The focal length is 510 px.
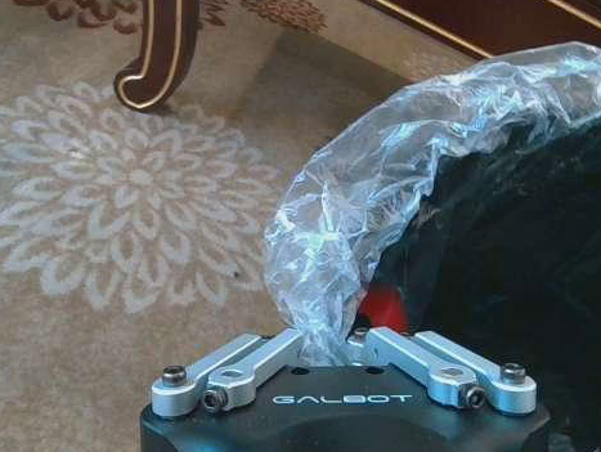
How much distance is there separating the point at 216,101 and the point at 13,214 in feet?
1.41

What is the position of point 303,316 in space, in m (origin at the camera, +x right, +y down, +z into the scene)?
(0.001, 0.034, 0.194)

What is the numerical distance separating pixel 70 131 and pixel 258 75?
17.44 inches

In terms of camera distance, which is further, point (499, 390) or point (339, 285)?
point (339, 285)

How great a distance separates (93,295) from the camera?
55.6cm

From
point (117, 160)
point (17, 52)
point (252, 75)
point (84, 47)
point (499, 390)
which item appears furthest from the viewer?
point (252, 75)

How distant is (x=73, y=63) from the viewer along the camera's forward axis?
0.82 meters

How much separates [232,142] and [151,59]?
0.18 m

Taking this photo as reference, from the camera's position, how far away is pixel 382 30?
1552mm

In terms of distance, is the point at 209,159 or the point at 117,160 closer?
the point at 117,160

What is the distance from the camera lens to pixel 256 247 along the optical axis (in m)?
0.70

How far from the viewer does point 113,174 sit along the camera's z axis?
27.17 inches

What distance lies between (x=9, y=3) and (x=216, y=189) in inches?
20.70

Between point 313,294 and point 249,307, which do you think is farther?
point 249,307

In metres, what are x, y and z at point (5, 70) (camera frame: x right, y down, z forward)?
(-0.442, -0.234, 0.744)

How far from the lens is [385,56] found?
4.605 feet

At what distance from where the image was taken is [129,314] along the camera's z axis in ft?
1.83

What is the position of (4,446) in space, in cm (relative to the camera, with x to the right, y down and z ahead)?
(-24.9, 18.5, 43.0)

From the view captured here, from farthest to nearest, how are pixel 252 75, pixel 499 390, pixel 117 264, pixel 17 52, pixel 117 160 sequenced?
pixel 252 75 → pixel 17 52 → pixel 117 160 → pixel 117 264 → pixel 499 390

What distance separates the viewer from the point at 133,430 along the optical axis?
1.575 ft

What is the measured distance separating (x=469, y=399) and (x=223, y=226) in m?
0.59

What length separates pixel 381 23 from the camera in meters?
1.59

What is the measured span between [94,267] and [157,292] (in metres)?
0.08
